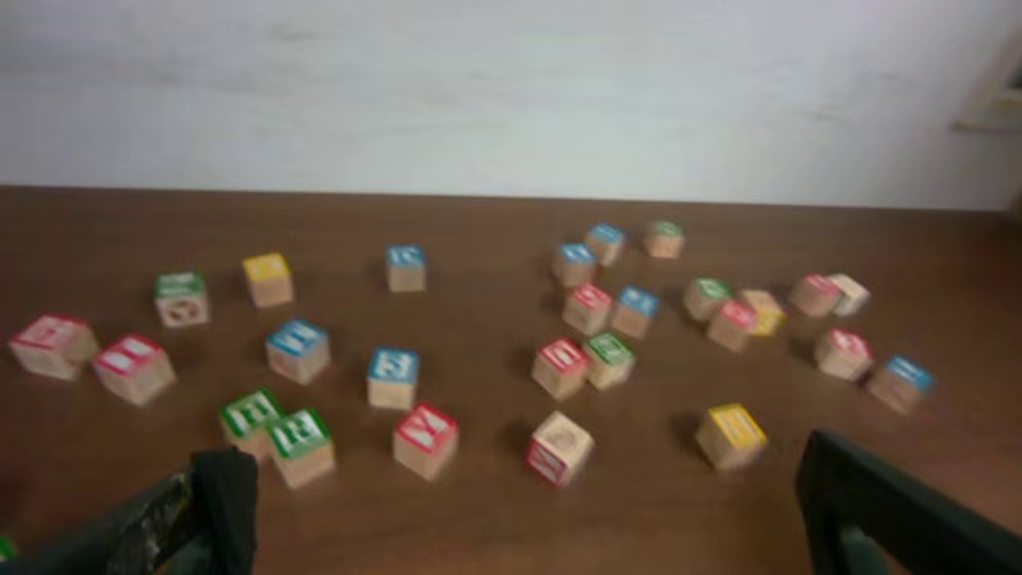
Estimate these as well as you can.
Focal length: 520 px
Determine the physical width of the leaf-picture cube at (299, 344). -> 45 mm
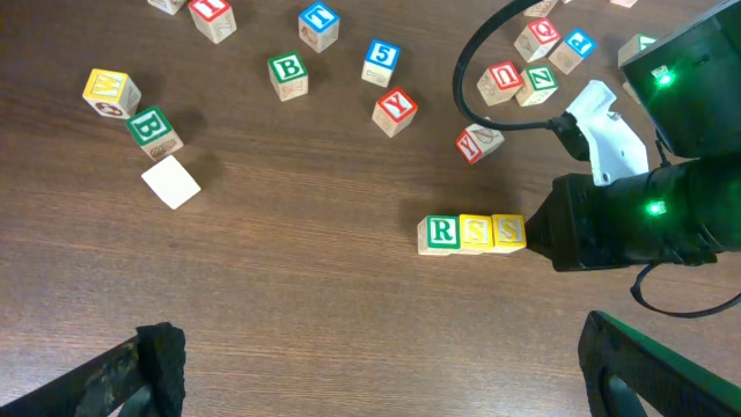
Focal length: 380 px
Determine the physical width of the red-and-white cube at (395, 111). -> 41 mm
